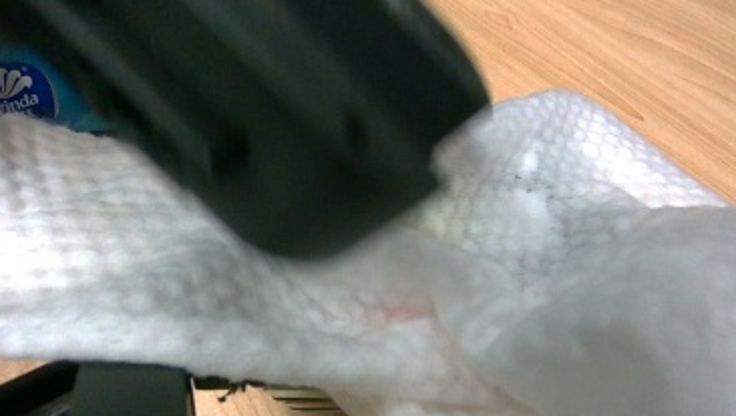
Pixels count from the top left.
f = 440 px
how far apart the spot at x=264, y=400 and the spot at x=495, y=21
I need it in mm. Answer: Straight line: 245mm.
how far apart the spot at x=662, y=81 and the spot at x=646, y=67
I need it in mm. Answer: Straight line: 13mm.
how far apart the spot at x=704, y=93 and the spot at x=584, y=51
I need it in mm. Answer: Straight line: 66mm.
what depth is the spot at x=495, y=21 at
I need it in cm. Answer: The camera is 26.8cm from the spot at x=495, y=21.
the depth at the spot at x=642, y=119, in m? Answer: It's roughly 0.225m from the lens.
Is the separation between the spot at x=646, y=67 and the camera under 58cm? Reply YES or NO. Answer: YES
